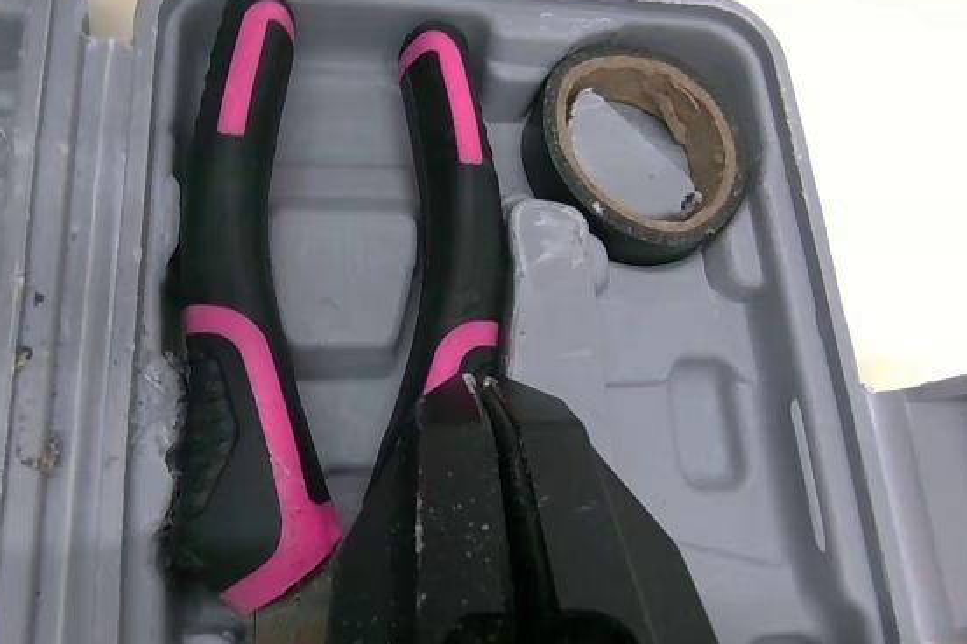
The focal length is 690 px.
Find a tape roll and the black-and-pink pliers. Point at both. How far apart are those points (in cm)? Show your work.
Tape roll: at (638, 153), depth ≈ 12.9 cm
Black-and-pink pliers: at (244, 427), depth ≈ 9.5 cm
Difference in the image plane ≈ 8.1 cm
Depth difference = 12.9 − 9.5 = 3.4 cm
Distance = √(difference in the image plane² + depth difference²) = √(8.1² + 3.4²) = 8.8 cm
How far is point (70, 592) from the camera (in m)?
0.09
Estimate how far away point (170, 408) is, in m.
0.10
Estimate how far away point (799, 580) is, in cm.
11.2
